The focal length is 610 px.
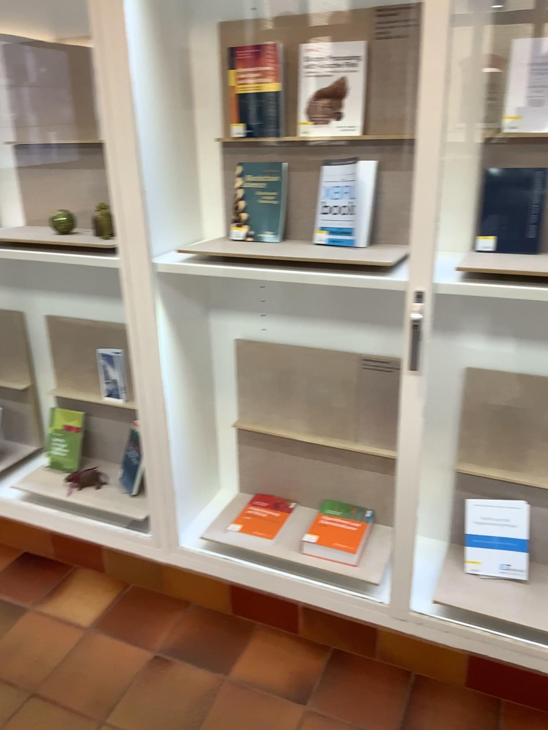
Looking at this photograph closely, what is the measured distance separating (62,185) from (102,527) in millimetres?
1198

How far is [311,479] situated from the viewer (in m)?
2.12

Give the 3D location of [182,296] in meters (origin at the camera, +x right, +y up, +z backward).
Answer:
(-0.31, 0.21, -2.06)

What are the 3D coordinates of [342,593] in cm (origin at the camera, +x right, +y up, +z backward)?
(21, -71, -182)

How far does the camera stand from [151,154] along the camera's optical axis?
1709 mm

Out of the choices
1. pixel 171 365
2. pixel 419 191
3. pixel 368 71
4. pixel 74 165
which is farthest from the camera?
pixel 74 165

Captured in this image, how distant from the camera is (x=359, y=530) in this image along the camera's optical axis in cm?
188

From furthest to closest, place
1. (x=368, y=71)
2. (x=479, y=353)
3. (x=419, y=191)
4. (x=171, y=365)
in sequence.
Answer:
1. (x=171, y=365)
2. (x=479, y=353)
3. (x=368, y=71)
4. (x=419, y=191)

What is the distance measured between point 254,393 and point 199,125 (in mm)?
887

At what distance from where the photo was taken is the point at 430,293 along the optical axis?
1671mm

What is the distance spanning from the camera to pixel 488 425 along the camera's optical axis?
1812mm

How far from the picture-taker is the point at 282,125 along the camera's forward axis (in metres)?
1.72

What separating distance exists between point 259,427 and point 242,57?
1.17 metres

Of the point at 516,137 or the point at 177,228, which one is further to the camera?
the point at 177,228

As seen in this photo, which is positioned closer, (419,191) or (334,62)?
(419,191)

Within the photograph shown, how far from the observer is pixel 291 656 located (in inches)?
71.3

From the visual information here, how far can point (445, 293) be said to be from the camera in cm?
167

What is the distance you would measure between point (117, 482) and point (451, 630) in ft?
4.15

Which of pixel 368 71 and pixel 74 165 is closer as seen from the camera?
pixel 368 71

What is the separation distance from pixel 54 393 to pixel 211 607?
1.06 m

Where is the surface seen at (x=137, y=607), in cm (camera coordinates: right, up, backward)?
(-45, -84, -202)

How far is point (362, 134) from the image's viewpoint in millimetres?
1642

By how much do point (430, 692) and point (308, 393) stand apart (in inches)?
37.0
